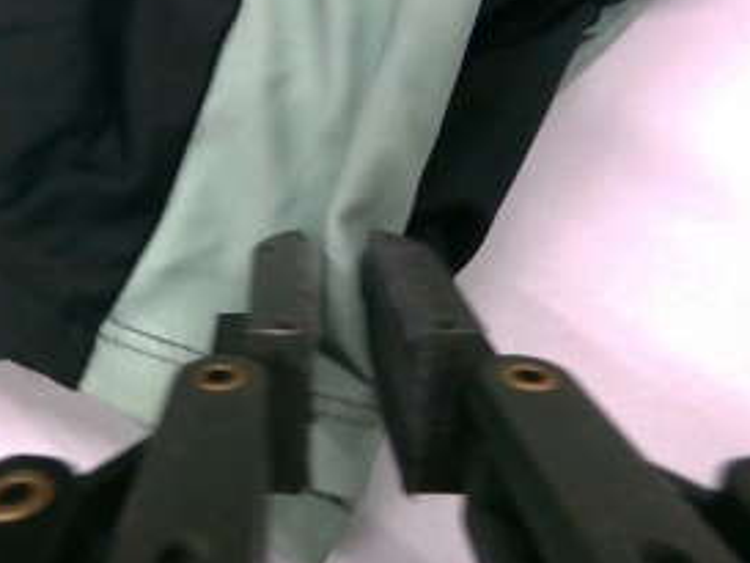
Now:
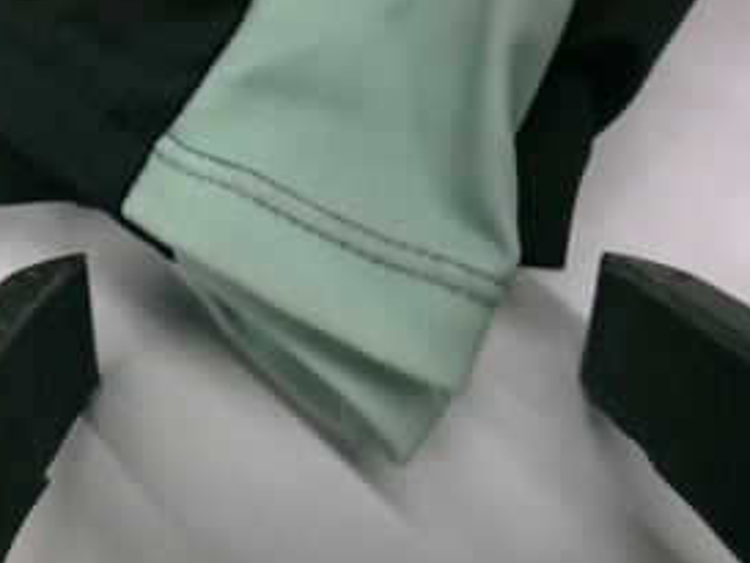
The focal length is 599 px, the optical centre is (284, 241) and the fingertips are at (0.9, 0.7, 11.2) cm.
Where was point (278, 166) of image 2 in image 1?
[201, 338]
